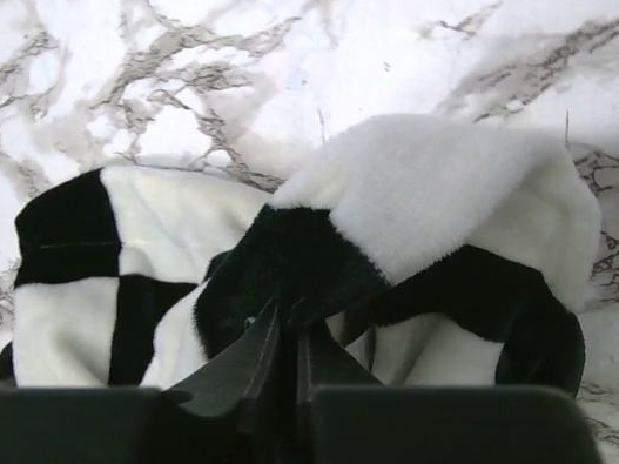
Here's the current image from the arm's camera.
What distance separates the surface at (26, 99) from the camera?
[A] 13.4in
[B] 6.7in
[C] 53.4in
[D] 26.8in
A
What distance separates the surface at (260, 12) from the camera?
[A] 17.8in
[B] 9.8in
B
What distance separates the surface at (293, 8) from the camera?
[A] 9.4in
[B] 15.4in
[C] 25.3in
A
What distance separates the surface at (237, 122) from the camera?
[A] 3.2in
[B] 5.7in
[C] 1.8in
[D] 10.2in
D
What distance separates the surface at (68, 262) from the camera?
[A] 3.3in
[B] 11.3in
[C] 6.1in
B
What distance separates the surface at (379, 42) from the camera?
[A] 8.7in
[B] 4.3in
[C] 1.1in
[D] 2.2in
A
